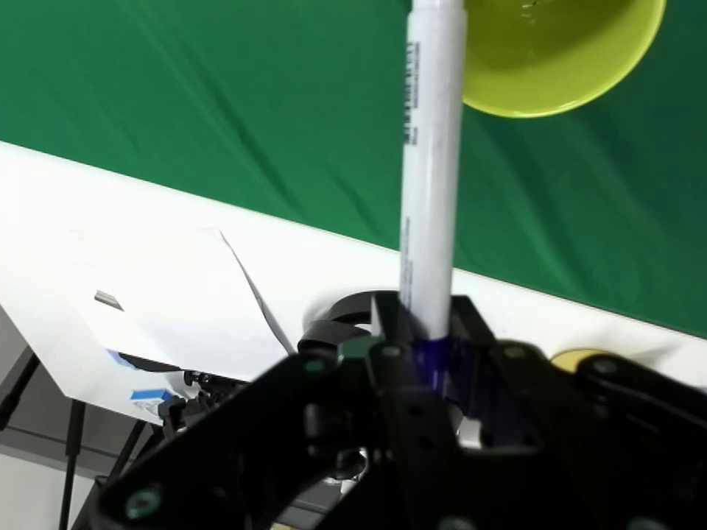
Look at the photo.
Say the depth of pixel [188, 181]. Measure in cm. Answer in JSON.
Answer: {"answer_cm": 46.3}
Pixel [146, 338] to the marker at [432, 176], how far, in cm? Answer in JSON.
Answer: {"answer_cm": 73.6}
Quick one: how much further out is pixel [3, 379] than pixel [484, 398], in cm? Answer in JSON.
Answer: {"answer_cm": 153.5}
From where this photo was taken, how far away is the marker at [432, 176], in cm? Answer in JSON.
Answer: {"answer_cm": 14.0}
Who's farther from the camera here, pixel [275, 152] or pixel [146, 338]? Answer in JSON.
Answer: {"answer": "pixel [146, 338]"}
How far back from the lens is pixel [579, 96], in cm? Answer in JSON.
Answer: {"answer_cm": 22.3}
